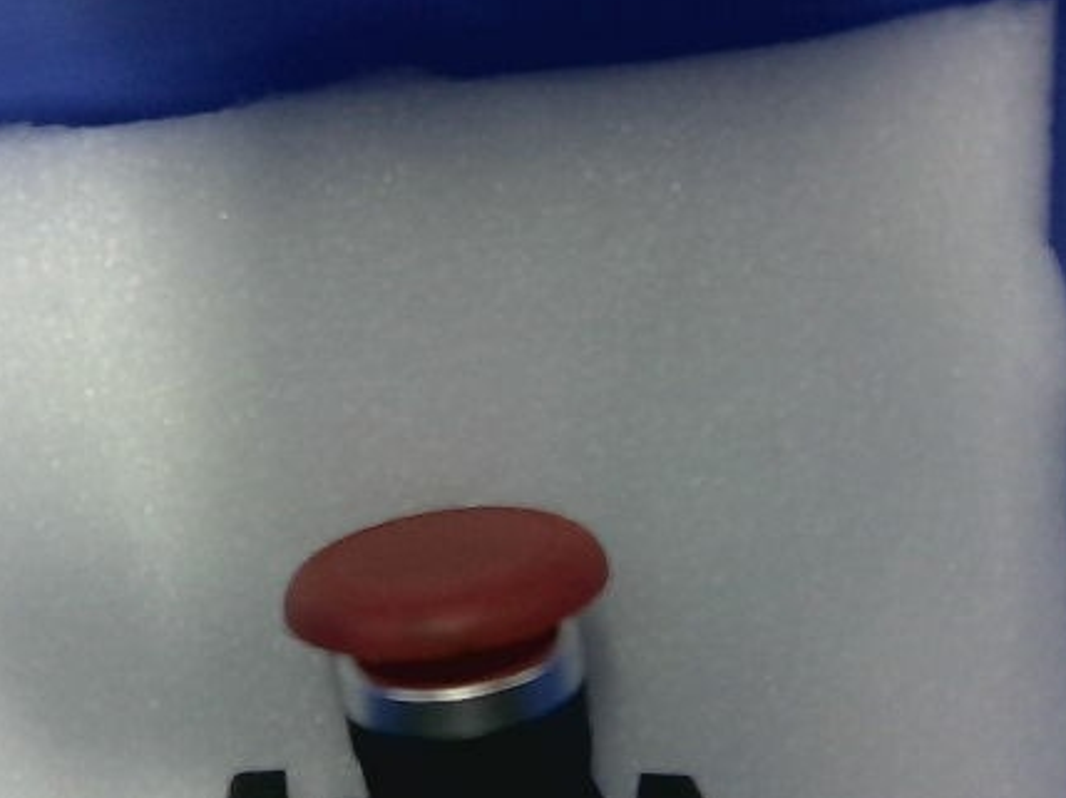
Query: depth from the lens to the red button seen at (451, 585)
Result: Roughly 15.2 cm.
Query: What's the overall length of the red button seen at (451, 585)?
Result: 4.5 cm.
